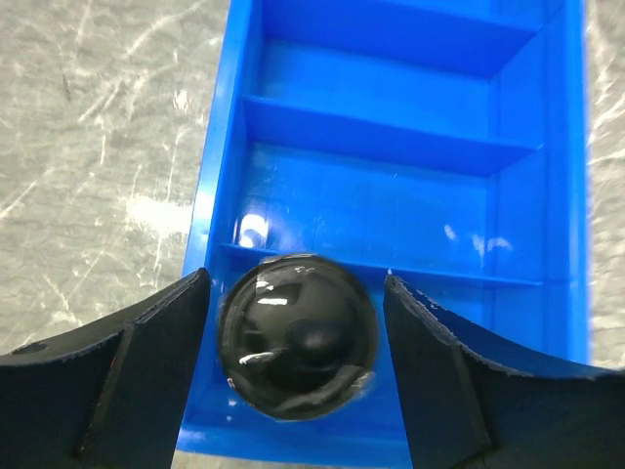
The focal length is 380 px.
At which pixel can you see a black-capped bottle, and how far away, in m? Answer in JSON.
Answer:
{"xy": [298, 335], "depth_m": 0.137}

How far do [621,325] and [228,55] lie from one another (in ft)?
1.09

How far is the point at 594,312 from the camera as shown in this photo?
0.28m

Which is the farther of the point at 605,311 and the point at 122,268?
the point at 605,311

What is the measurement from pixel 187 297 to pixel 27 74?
242mm

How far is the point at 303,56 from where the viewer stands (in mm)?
282

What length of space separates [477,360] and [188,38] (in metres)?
0.29

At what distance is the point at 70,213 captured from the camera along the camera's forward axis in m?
0.25

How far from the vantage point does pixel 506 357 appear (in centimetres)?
7.3

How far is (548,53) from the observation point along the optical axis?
0.768 feet

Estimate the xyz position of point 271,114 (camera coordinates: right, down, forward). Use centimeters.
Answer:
(-2.3, -7.2, 22.5)

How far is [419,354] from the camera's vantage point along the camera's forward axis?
0.336 feet

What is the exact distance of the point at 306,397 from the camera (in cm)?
13.5

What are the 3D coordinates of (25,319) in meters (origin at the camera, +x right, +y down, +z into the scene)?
(-0.177, 0.051, 0.234)

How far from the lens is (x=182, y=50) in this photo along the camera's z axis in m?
0.28

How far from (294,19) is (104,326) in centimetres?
24.1

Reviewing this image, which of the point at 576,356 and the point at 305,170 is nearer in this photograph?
the point at 576,356

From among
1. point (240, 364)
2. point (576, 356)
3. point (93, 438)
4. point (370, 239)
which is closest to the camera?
point (93, 438)
